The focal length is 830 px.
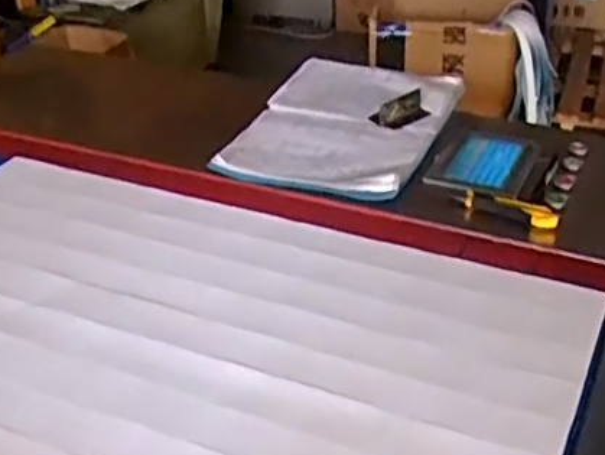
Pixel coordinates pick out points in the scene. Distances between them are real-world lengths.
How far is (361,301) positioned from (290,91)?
58.0 centimetres

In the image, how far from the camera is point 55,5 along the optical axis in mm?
2768

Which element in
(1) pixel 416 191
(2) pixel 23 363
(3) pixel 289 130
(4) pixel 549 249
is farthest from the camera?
(3) pixel 289 130

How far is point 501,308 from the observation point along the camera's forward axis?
96.3 centimetres

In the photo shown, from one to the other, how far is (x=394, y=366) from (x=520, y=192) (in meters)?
0.43

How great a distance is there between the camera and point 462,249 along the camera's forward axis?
1.06 meters

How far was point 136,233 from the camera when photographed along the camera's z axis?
1131 mm

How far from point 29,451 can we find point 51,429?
0.116 ft

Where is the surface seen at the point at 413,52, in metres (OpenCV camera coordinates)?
(0.297, -0.466, 2.209)

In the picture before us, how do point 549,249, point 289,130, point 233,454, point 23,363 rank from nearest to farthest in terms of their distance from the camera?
point 233,454 < point 23,363 < point 549,249 < point 289,130

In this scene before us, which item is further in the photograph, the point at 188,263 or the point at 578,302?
the point at 188,263

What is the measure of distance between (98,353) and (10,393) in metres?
0.10

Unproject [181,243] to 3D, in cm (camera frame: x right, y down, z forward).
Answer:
(-15.9, 2.1, 110.4)

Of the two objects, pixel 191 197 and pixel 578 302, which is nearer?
pixel 578 302

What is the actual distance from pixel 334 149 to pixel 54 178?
16.48 inches

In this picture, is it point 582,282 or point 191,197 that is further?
point 191,197

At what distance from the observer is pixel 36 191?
120.8 centimetres

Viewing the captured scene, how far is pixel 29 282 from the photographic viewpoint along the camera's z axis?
42.23 inches

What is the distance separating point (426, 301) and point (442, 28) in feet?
4.45

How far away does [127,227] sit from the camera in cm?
114.4

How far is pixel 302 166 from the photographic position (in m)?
1.26

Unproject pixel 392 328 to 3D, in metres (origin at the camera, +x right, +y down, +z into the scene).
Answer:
(0.100, 0.113, 0.926)

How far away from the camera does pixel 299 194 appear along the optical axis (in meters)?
1.18
